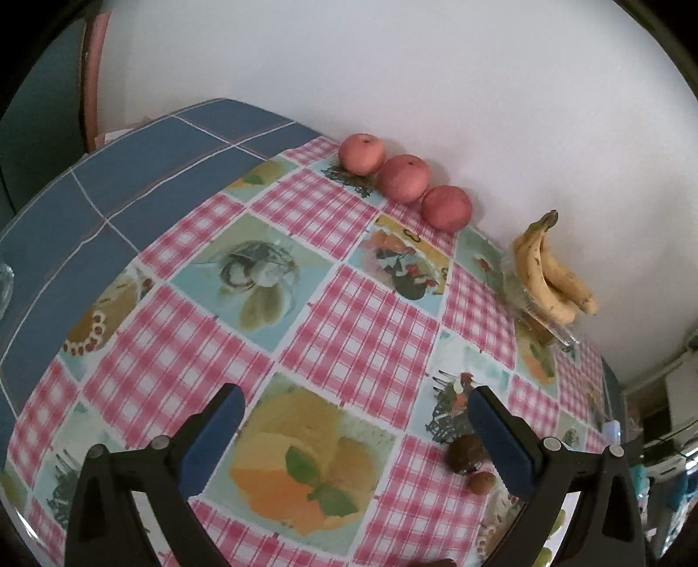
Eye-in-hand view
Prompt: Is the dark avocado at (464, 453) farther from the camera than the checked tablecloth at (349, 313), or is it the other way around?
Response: The checked tablecloth

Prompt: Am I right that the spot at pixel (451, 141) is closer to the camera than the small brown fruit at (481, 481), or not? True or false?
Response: False

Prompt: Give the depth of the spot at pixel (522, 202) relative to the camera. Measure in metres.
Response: 0.369 m

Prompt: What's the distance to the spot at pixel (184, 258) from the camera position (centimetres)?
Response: 20.9 cm

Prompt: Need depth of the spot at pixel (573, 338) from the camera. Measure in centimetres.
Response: 30.6 cm

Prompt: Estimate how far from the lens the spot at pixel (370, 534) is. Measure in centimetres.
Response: 15.2 cm

